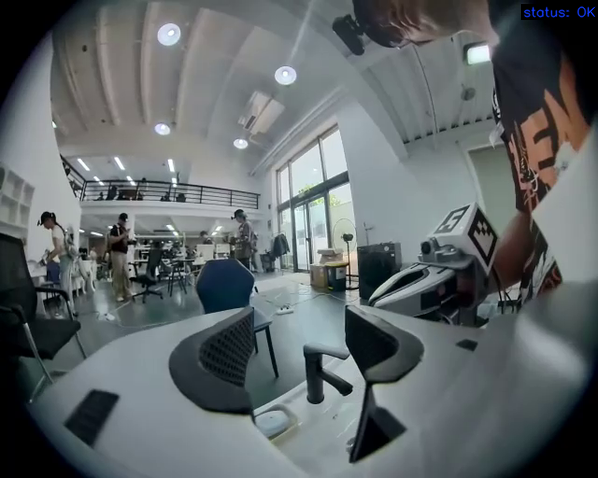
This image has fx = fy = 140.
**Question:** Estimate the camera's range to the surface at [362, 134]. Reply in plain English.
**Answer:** Its depth is about 2.71m.

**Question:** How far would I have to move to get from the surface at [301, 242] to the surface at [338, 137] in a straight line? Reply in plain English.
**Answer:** Roughly 3.60m in a straight line.

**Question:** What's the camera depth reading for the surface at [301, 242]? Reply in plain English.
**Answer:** I'd say 4.99m.

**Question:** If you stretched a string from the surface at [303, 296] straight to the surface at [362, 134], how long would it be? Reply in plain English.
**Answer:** I get 3.78m.

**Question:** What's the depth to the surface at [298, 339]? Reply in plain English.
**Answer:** That's 1.22m.

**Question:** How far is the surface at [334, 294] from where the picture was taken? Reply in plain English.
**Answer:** Its depth is about 2.47m.

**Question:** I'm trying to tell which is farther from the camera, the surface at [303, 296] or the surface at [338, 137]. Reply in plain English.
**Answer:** The surface at [338, 137], I'd say.

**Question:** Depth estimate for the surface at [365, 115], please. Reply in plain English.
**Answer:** About 2.54m.

